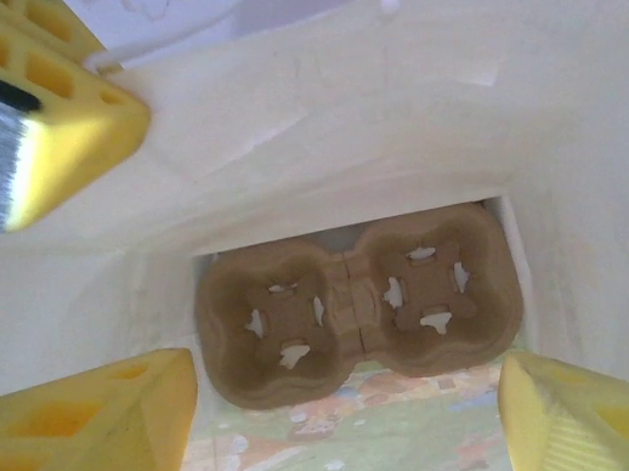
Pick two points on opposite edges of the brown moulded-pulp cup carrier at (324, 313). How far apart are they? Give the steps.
Physical size ≈ 21.2 cm
Endpoints: (202, 339), (515, 275)
Size in the image = sqrt((515 - 202)^2 + (339 - 275)^2) = 319 px
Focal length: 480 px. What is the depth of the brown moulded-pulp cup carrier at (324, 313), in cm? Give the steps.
Depth = focal length * physical size / size in the image = 480 * 21.2 / 319 = 31.9 cm
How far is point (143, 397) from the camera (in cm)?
7.2
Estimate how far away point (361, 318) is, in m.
0.31
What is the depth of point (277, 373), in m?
0.33
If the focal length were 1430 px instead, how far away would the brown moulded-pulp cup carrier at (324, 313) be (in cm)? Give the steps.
Depth = focal length * physical size / size in the image = 1430 * 21.2 / 319 = 95.0 cm
